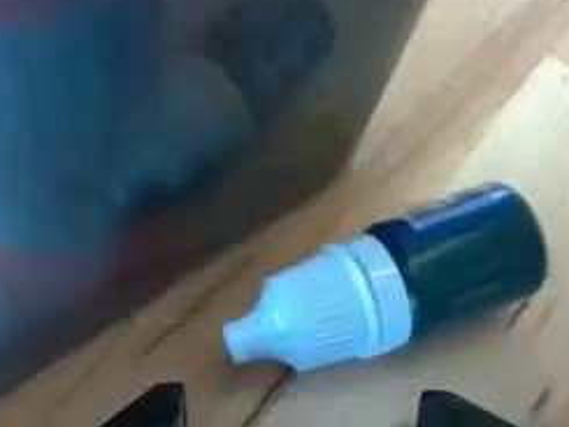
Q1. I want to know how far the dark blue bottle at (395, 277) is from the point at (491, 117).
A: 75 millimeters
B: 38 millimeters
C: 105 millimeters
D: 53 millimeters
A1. D

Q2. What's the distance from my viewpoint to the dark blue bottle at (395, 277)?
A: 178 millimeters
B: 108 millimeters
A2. B

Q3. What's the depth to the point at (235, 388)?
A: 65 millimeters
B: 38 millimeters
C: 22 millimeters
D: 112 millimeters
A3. D

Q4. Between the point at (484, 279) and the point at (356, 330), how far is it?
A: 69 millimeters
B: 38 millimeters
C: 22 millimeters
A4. C

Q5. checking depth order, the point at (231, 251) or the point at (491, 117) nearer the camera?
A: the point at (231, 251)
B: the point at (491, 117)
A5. A

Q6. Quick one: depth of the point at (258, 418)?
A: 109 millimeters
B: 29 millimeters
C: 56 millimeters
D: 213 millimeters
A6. A

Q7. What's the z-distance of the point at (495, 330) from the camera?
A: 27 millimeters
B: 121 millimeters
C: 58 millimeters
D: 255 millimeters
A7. B

